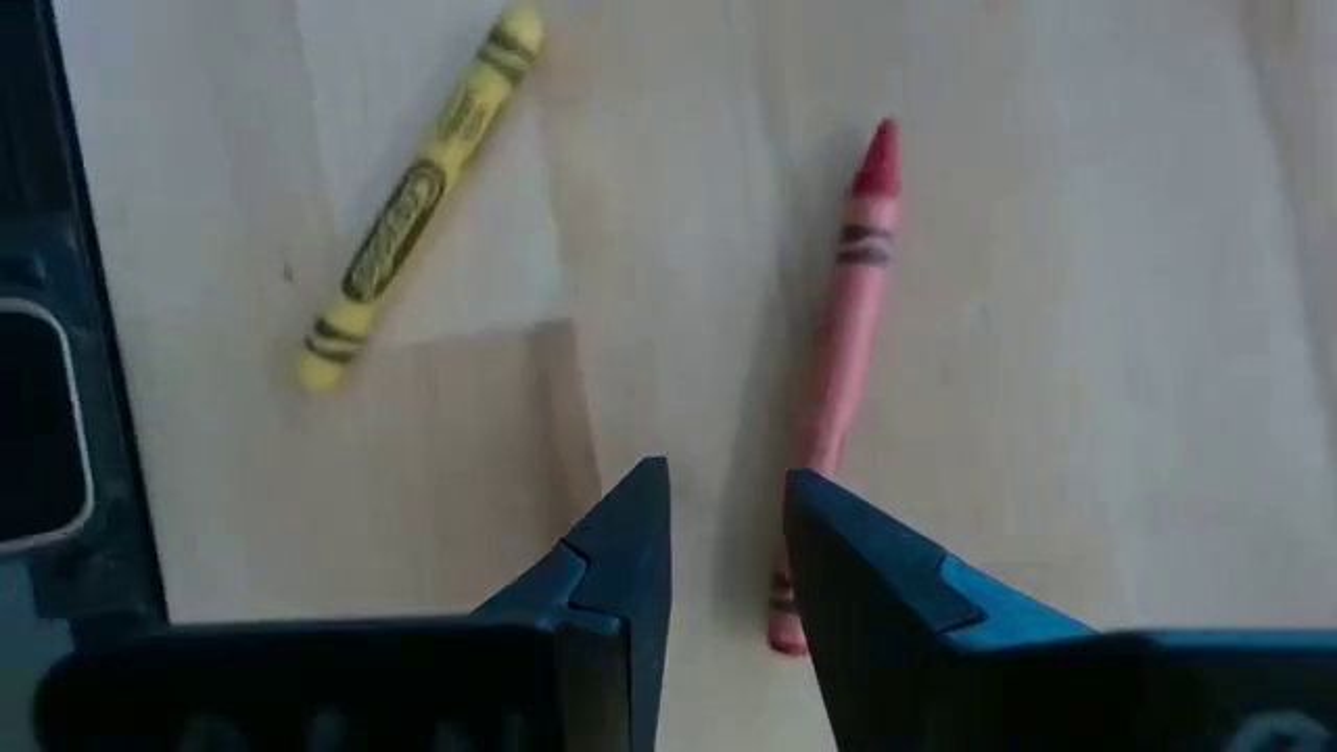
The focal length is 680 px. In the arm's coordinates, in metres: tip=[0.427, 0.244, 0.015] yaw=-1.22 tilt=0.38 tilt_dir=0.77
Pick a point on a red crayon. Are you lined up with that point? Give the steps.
Red crayon: at (840, 345)
Where the gripper would land: (753, 477)
Offset right in the image ≈ 0.015 m
Offset up in the image ≈ 0.024 m
Image right, in the arm's axes = (cos(yaw), sin(yaw)) = (cos(-1.22), sin(-1.22)) = (0.344, -0.939)
Image up, in the arm's axes = (-sin(yaw), cos(yaw)) = (0.939, 0.344)
Move = offset right × image right + offset up × image up = 0.015 × (0.344, -0.939) + 0.024 × (0.939, 0.344) = (0.028, -0.006) m
Goal = tip + move = (0.427, 0.244) + (0.028, -0.006) = (0.455, 0.238) m
Length of the move = √(0.028² + (-0.006)²) = 0.029 m
Lined up (within 0.02 m)? 0.029 ≥ 0.02, so no
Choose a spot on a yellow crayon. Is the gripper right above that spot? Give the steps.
Yellow crayon: at (420, 199)
Where the gripper would land: (753, 477)
Offset right in the image ≈ -0.060 m
Offset up in the image ≈ 0.051 m
Image right, in the arm's axes = (cos(yaw), sin(yaw)) = (cos(-1.22), sin(-1.22)) = (0.344, -0.939)
Image up, in the arm's axes = (-sin(yaw), cos(yaw)) = (0.939, 0.344)
Move = offset right × image right + offset up × image up = -0.060 × (0.344, -0.939) + 0.051 × (0.939, 0.344) = (0.027, 0.074) m
Goal = tip + move = (0.427, 0.244) + (0.027, 0.074) = (0.454, 0.318) m
Length of the move = √(0.027² + 0.074²) = 0.079 m
Lined up (within 0.02 m)? 0.079 ≥ 0.02, so no
